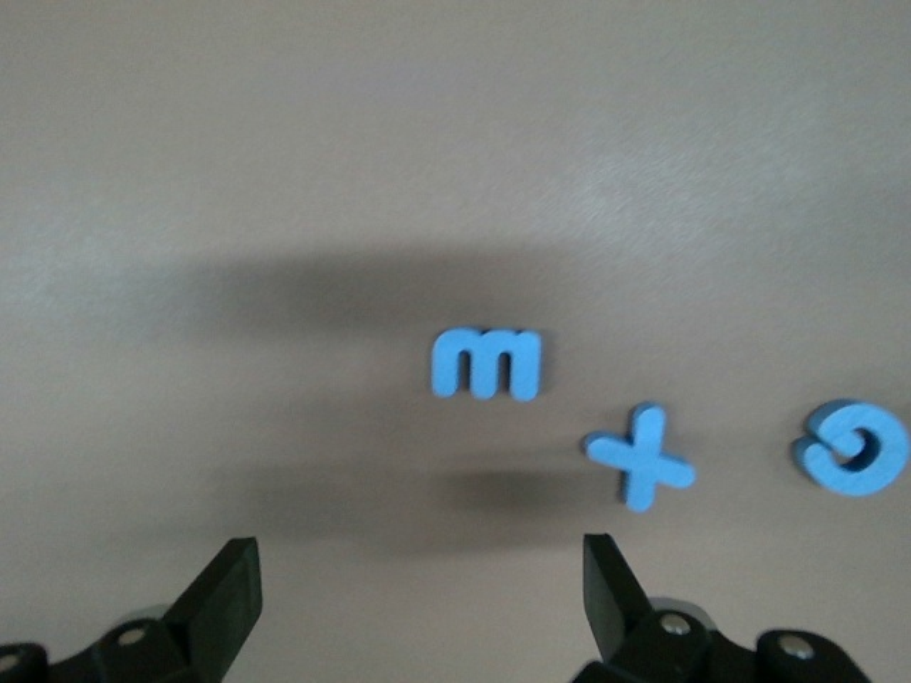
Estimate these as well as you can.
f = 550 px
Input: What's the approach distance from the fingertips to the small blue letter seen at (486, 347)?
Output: About 3 cm.
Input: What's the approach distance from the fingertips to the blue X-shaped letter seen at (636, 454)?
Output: About 3 cm.
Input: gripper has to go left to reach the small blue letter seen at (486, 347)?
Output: No.
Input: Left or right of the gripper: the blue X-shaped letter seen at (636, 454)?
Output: Right.
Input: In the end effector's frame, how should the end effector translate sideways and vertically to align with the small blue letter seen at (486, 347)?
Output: Right: 2 cm and up: 6 cm.
